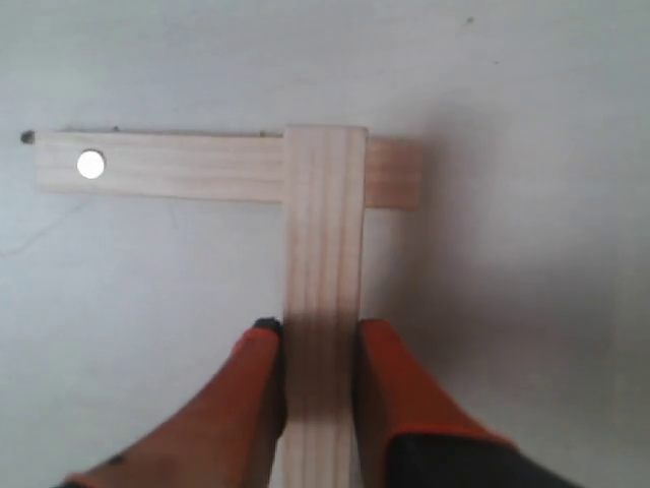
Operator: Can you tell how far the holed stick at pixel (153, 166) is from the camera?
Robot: 13.6 cm
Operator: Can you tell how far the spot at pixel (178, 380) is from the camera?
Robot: 15.5 cm
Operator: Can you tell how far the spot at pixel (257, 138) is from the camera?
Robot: 13.0 cm
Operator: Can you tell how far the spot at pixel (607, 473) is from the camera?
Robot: 13.5 cm
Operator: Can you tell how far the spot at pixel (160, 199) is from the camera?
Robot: 14.8 cm
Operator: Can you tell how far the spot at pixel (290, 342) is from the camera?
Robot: 10.6 cm
